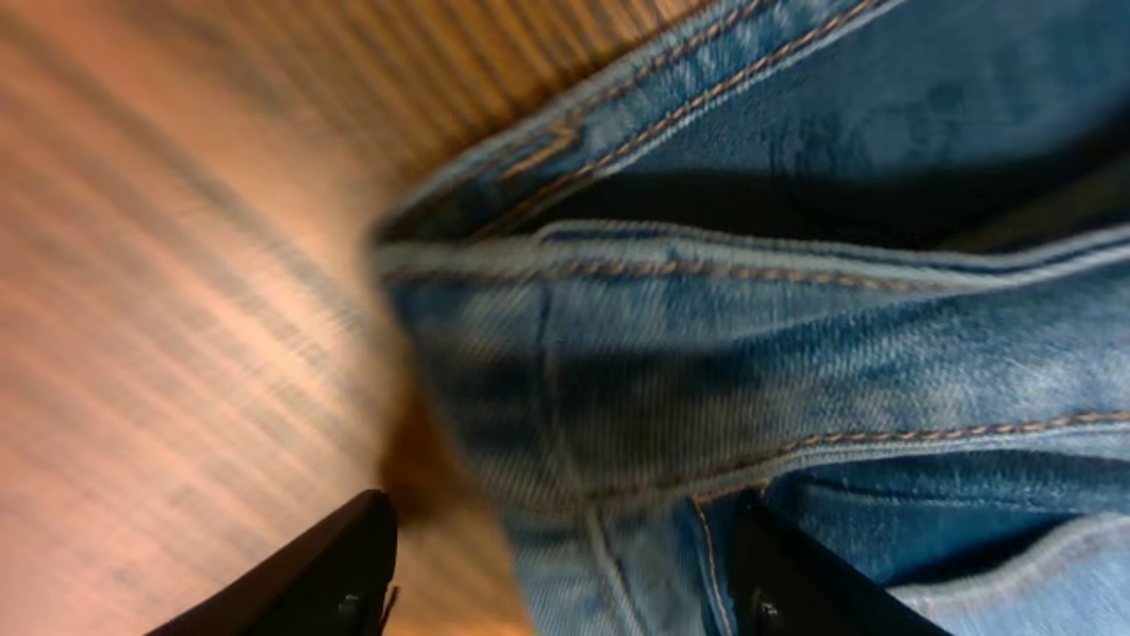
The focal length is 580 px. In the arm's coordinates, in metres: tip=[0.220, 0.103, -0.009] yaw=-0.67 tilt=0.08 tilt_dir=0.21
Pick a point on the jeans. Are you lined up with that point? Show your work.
Jeans: pixel (754, 283)
Spot straight below the gripper: (561, 516)
Gap right in the picture ≈ 0.028 m
Gap up in the picture ≈ 0.042 m
Picture right, in the arm's axes = (cos(yaw), sin(yaw)) = (cos(-0.67), sin(-0.67)) = (0.784, -0.621)
Picture up, in the arm's axes = (-sin(yaw), cos(yaw)) = (0.621, 0.784)
Move = gap right × picture right + gap up × picture up = 0.028 × (0.784, -0.621) + 0.042 × (0.621, 0.784) = (0.048, 0.016) m
New position = tip + move = (0.220, 0.103) + (0.048, 0.016) = (0.268, 0.119) m
Length of the move = √(0.048² + 0.016²) = 0.051 m
Lined up (within 0.02 m)? 0.051 ≥ 0.02, so no
